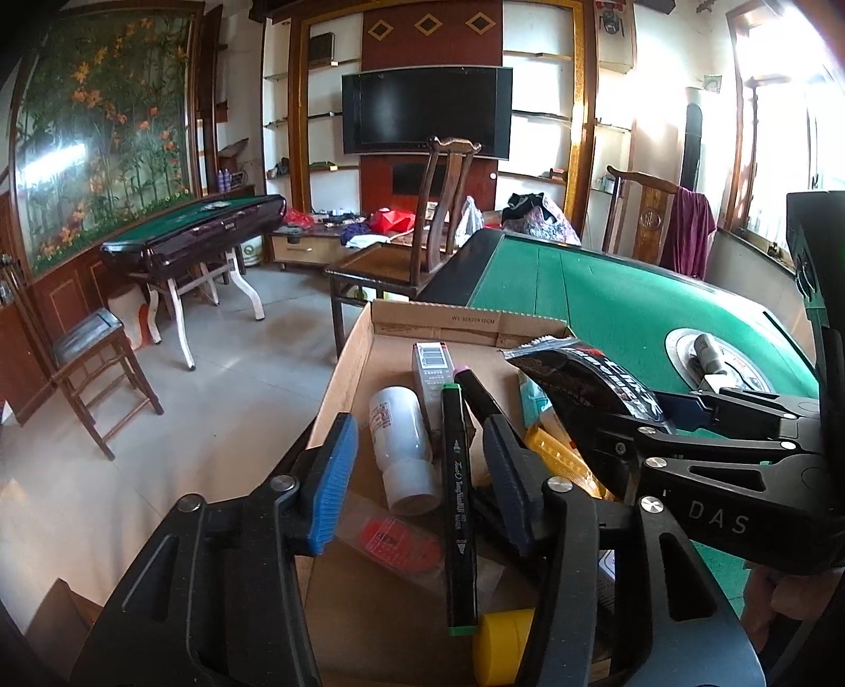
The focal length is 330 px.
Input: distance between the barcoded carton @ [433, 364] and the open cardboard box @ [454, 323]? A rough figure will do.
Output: 8 cm
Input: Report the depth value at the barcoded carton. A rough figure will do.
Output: 24 cm
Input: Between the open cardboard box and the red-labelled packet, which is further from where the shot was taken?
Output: the open cardboard box
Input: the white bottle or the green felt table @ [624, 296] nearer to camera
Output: the white bottle
